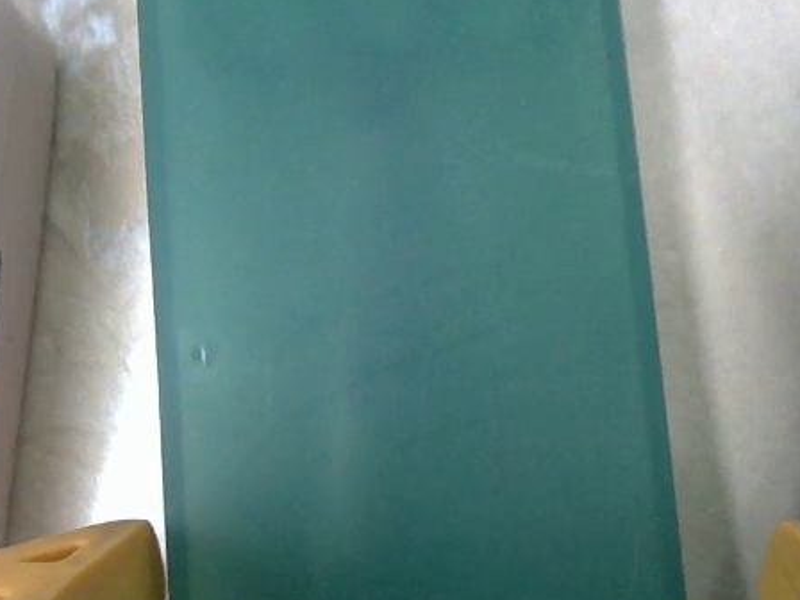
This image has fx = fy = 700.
- How far in front of the tool tip does the case at (408, 324) sit along the gripper's axis, ignoring sideways offset? Report lengths in cm.
- 2 cm
- Where do I need to move, side to side and up and down, to be pointing at the case at (408, 324)? Report lengths in cm.
- 1 cm to the left, 3 cm up
